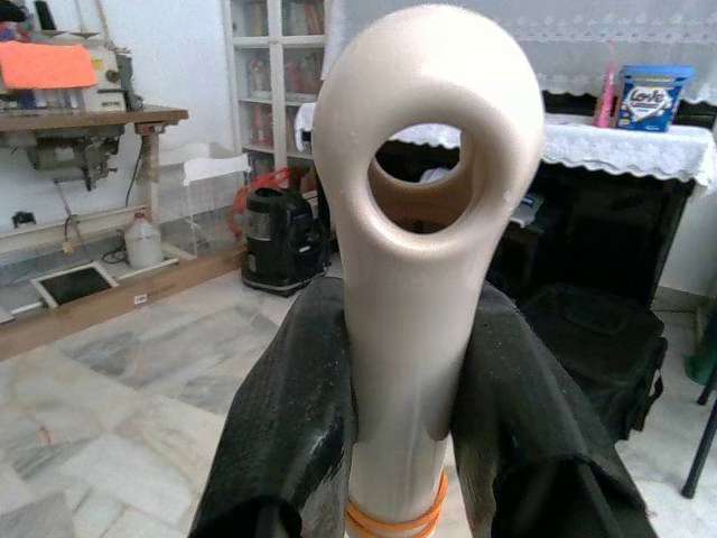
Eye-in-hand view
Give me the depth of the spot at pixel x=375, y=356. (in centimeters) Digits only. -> 7.0
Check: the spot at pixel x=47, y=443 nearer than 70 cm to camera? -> No.
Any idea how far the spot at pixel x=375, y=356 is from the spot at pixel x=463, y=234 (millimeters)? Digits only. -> 24
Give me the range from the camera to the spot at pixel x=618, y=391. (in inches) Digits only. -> 39.4
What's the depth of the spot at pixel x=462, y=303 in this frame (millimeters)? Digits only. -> 66
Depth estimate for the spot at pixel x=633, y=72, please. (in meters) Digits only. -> 1.178
